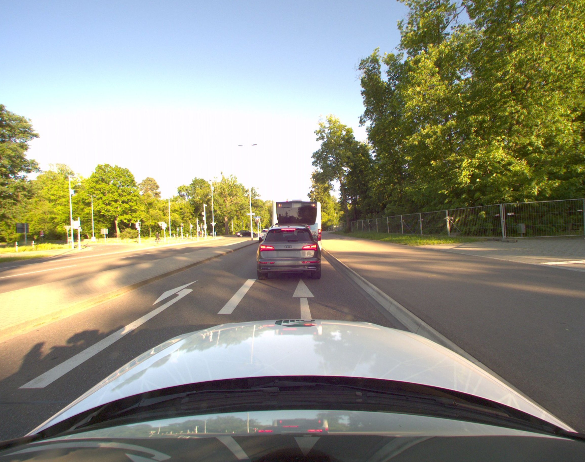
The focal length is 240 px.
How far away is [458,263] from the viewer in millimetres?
7651

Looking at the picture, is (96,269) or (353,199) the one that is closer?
(96,269)

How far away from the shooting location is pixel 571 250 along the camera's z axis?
863 cm

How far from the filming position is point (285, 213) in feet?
40.8

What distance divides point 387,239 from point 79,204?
258 ft

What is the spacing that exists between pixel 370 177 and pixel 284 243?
1251 inches

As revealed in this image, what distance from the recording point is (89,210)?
6474 cm

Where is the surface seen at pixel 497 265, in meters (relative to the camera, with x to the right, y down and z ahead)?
(5.79, 0.96, 6.96)

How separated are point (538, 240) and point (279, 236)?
13.6m

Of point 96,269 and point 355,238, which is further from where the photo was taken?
point 355,238

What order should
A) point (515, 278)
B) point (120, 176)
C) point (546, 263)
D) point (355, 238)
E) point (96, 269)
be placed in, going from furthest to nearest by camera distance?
point (120, 176)
point (355, 238)
point (96, 269)
point (546, 263)
point (515, 278)

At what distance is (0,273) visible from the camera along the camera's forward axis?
9.82m

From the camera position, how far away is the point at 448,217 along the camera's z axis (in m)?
18.3

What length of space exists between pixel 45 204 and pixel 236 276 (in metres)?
84.1

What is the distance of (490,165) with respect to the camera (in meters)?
16.1

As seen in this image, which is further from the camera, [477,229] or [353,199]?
[353,199]

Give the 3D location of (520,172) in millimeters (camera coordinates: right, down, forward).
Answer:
(12343, -3156, 13219)

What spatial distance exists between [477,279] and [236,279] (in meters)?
6.19

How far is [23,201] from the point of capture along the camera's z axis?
27.1 m

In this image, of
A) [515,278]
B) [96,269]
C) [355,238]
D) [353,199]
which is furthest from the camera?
[353,199]

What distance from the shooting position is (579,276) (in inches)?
206

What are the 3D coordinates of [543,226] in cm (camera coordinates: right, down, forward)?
(1460, -28, 1427)

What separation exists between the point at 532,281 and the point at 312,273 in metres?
4.86
